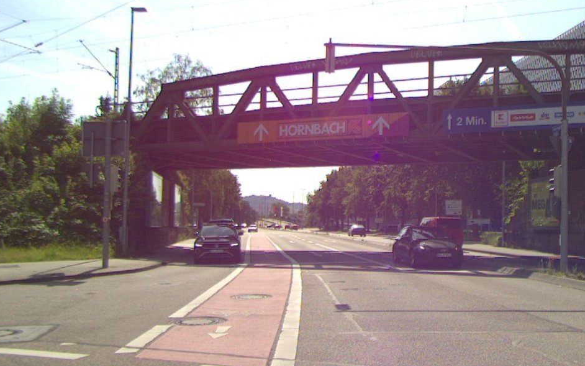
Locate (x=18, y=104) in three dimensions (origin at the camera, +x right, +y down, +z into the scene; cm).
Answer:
(-1516, -416, 3726)

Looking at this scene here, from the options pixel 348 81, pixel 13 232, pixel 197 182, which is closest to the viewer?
pixel 13 232

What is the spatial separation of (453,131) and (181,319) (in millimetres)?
18340

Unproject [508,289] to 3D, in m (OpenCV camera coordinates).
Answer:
(4.95, 2.33, 13.41)

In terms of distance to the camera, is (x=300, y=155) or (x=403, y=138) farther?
(x=300, y=155)

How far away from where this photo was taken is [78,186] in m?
29.5

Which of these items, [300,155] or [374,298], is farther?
[300,155]

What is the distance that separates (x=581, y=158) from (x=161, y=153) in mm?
23837

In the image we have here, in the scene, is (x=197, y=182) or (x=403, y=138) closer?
(x=403, y=138)

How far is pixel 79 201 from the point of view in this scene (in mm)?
28032

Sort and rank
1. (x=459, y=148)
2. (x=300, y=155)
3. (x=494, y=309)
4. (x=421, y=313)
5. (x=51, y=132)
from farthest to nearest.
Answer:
(x=300, y=155) > (x=51, y=132) > (x=459, y=148) > (x=494, y=309) > (x=421, y=313)

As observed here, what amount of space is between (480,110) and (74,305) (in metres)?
18.3

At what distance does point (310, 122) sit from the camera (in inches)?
1134

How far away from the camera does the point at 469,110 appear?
24.9 meters

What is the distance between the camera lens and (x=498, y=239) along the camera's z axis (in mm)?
38921

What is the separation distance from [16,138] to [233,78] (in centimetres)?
1087

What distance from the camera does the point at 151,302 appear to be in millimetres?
11573

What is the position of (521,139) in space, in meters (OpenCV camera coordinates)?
(11.04, -2.06, 28.36)

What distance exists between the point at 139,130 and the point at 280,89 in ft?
29.8

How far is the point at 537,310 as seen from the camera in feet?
33.3

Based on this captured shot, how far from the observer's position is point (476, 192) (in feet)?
194

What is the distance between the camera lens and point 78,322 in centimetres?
976

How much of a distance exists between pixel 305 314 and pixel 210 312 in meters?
1.61
